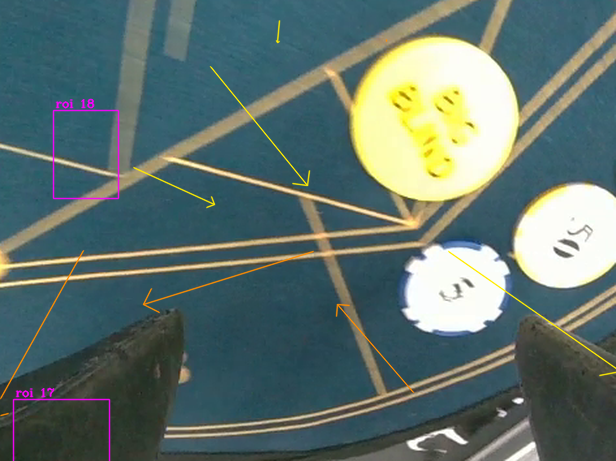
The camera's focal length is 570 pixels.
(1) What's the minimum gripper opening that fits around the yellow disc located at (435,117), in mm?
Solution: It measures about 52 mm.
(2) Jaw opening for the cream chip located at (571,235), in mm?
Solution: Something like 40 mm.
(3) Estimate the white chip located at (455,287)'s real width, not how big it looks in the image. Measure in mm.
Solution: 40 mm or so.
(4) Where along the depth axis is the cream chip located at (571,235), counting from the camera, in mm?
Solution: The cream chip located at (571,235) sits about 200 mm away.
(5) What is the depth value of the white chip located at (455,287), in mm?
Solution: Roughly 207 mm from the viewpoint.
